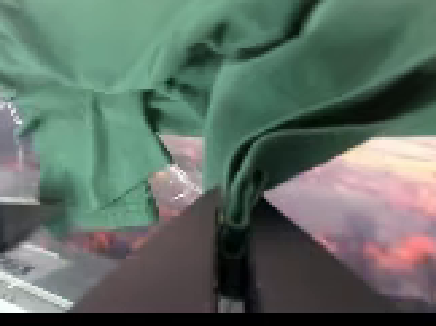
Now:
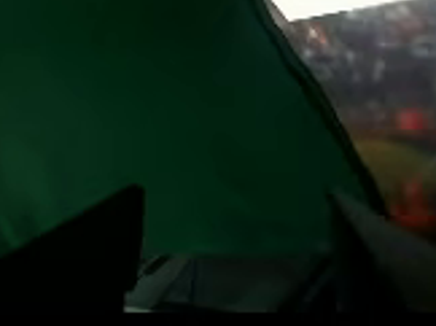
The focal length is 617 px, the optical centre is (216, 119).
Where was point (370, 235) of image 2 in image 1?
on the gripper
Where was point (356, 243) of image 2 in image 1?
on the gripper
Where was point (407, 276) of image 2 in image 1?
on the gripper
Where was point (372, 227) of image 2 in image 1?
on the gripper
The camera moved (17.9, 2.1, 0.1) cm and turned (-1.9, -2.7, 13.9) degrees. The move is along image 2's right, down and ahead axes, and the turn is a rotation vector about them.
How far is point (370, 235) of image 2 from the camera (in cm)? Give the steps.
Same point in image 1: it moves with the camera, so can't triangulate
Estimated depth ≈ 12.8 cm
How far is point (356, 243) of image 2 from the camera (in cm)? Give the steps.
Same point in image 1: it moves with the camera, so can't triangulate
Estimated depth ≈ 13.1 cm
